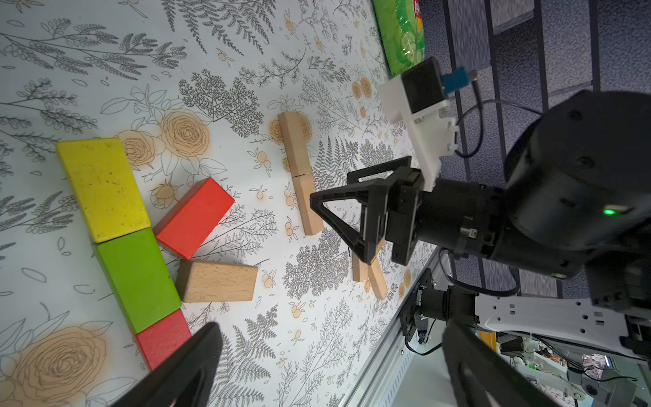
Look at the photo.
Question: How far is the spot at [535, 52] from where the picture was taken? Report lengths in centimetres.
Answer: 54.9cm

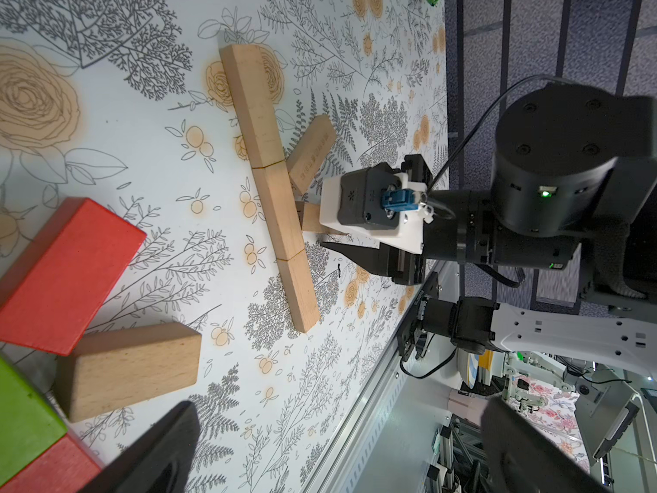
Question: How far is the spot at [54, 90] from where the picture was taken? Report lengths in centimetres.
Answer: 13.8cm

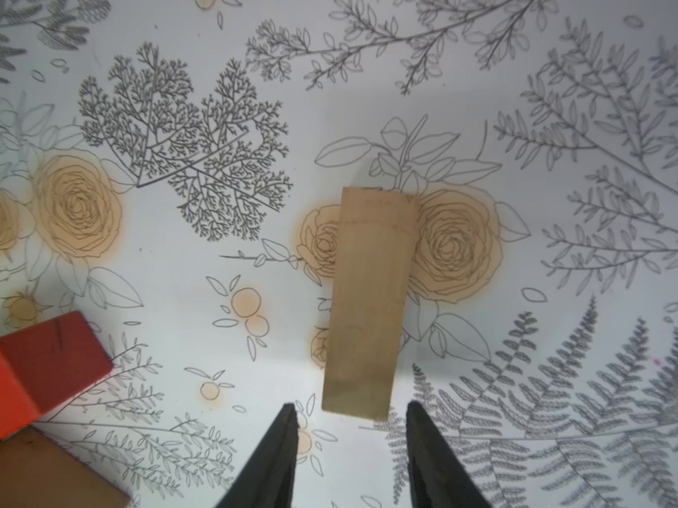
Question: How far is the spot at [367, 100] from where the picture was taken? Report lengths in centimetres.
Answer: 9.9cm

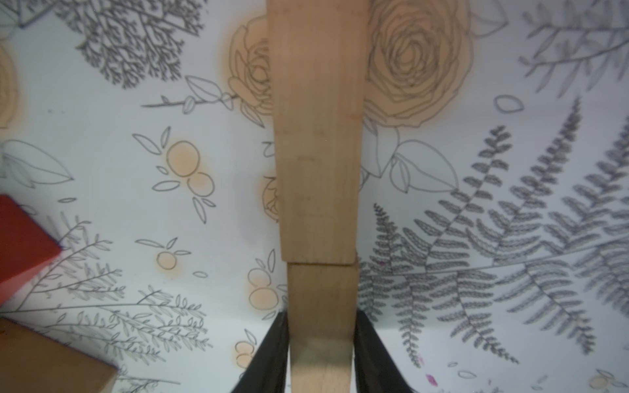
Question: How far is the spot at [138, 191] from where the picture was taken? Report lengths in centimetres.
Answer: 8.4cm

